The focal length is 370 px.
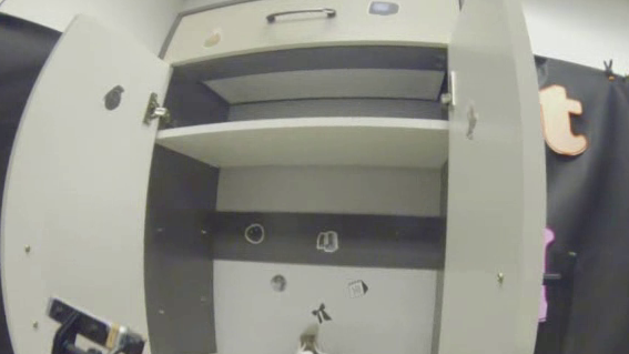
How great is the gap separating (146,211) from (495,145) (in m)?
0.52

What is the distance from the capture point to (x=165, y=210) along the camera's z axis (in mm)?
603

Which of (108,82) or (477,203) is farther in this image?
(108,82)

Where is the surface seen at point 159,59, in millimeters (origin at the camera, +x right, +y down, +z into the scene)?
(-274, -246, 551)

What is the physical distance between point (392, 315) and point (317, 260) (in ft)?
0.67

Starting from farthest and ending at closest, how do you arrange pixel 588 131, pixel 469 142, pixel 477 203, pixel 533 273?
pixel 588 131, pixel 469 142, pixel 477 203, pixel 533 273

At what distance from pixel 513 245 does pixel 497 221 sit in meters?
0.04

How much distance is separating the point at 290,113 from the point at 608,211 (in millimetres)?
979

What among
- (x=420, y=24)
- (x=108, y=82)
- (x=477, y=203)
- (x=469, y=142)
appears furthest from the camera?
(x=420, y=24)

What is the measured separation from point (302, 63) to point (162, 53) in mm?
264

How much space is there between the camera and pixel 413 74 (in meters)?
0.62

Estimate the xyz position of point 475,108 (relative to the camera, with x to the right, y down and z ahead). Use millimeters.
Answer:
(152, -84, 321)

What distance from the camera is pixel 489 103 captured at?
27.0cm

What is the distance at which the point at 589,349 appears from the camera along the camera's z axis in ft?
2.34

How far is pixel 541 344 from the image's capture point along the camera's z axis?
2.532 feet

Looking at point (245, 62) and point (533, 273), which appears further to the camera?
point (245, 62)

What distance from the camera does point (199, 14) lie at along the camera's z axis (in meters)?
0.60

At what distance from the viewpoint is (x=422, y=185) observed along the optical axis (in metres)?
0.72

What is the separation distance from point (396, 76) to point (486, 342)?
1.816ft

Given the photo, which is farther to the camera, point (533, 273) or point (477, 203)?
point (477, 203)

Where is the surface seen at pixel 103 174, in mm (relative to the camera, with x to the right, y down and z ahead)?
(-301, -24, 446)

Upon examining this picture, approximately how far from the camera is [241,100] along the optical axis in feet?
2.69

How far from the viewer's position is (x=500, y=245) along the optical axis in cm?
21.7
